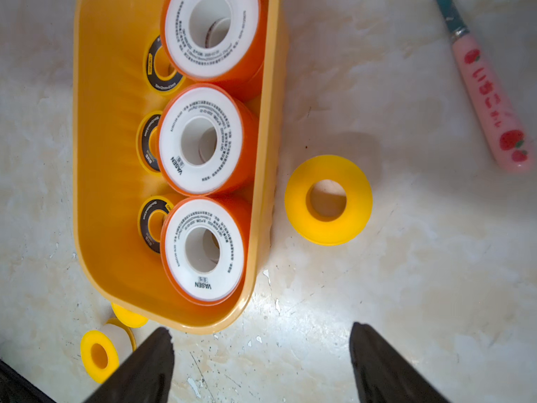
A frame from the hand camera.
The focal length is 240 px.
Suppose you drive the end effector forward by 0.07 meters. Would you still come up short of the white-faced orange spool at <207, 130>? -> yes
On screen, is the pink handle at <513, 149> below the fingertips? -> No.
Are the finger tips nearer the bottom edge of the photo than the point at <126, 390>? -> No.
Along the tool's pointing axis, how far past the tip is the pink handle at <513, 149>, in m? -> Roughly 0.07 meters.
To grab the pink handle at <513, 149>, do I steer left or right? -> From what I can see, right.
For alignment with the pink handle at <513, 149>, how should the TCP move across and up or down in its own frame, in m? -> Go 0.14 meters right and 0.05 meters up.
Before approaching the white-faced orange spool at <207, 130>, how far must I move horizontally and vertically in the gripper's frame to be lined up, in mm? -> Go 42 millimeters left and 56 millimeters up.
